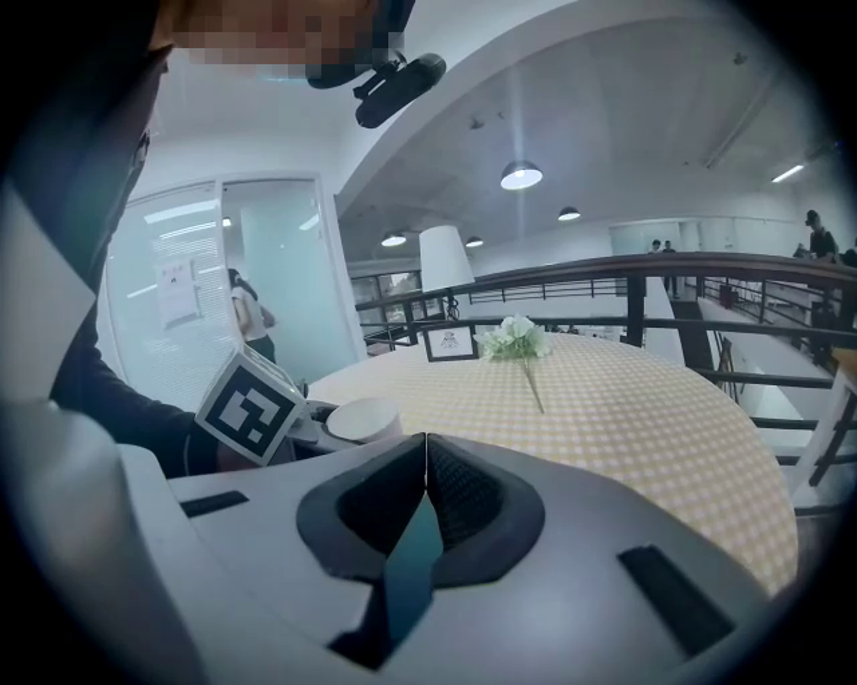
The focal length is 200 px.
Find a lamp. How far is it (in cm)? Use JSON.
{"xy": [445, 265], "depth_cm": 52.7}
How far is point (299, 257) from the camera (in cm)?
163.7
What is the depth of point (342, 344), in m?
1.96
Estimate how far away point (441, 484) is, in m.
0.09
